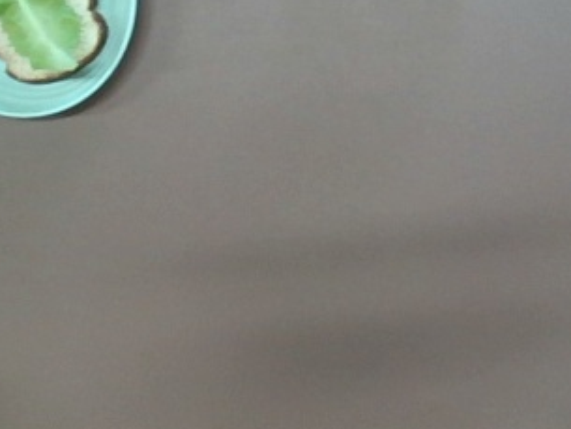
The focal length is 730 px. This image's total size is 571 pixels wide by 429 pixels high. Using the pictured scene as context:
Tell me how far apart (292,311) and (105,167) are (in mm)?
202

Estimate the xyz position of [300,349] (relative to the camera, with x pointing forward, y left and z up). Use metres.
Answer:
(0.635, -0.014, -0.119)

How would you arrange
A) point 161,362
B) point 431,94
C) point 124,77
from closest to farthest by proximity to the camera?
point 431,94 < point 124,77 < point 161,362

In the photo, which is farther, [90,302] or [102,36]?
[90,302]

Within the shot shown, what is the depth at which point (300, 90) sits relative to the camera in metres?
0.596

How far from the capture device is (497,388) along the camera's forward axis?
24.16 inches

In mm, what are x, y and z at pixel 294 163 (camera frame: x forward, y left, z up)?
(607, -8, 42)

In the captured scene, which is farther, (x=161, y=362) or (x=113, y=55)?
(x=161, y=362)

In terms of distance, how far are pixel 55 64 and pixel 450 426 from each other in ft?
1.475

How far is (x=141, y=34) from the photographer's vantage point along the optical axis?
1.995 ft

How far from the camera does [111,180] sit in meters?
0.634

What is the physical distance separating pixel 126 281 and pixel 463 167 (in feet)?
1.009

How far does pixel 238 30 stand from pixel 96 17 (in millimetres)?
115

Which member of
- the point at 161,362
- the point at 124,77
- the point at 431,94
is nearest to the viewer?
the point at 431,94

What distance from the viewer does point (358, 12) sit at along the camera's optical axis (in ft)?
1.894

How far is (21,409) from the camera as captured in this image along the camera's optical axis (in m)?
0.688

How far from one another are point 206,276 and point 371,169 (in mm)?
170

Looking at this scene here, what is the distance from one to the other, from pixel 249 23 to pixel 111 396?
355 mm

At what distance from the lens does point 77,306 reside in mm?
660

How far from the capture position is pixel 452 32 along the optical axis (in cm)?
56.9

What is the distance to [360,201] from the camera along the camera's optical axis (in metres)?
0.604

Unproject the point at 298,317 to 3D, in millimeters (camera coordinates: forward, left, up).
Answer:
(630, -12, -90)
